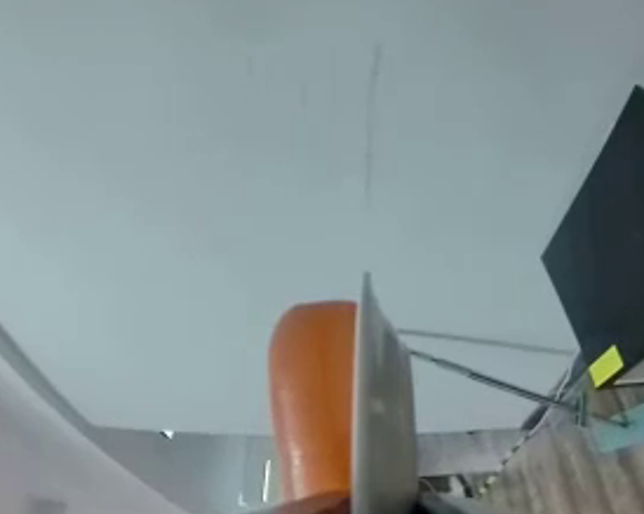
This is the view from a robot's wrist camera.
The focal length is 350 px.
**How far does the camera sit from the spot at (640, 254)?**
0.404 meters

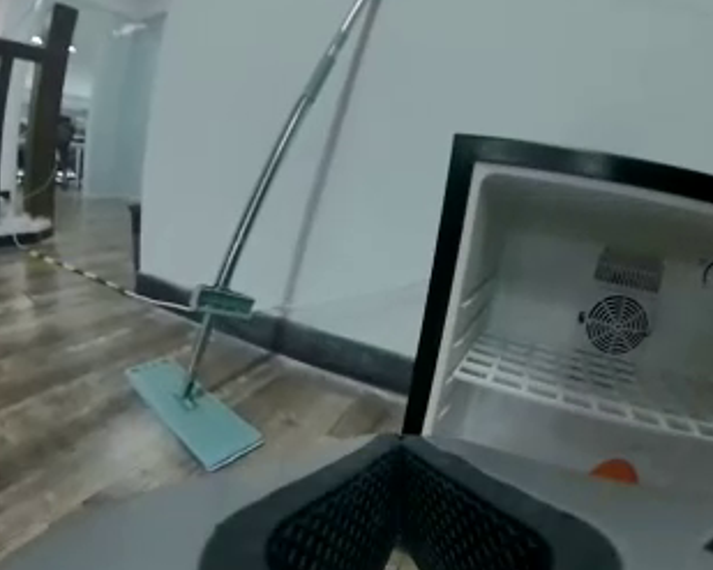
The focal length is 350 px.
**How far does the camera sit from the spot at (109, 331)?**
0.805 meters

